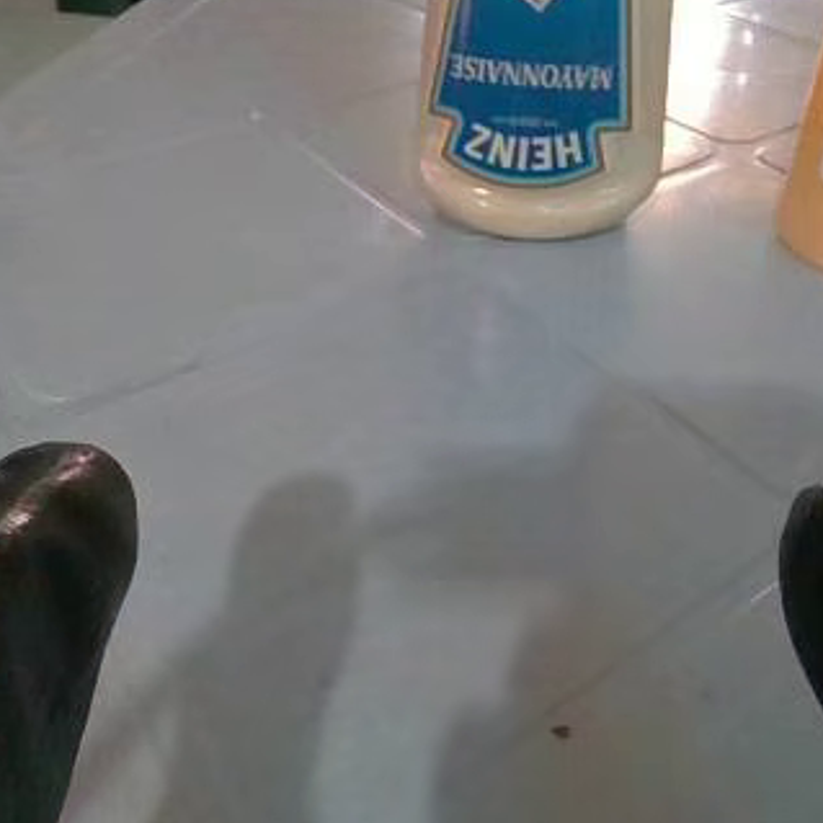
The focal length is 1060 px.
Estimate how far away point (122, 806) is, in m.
0.139
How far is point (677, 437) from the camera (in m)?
0.203
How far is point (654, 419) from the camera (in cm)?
20.7
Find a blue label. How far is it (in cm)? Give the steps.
Pixel: (530, 83)
Edges: (447, 19), (628, 26)
Apparent span = √((628 - 447)² + (26 - 19)²) = 181 px
Real span ≈ 4.0 cm
Distance from the camera = focal length · real span / apparent span = 1060 · 4.0 / 181 = 23.4 cm
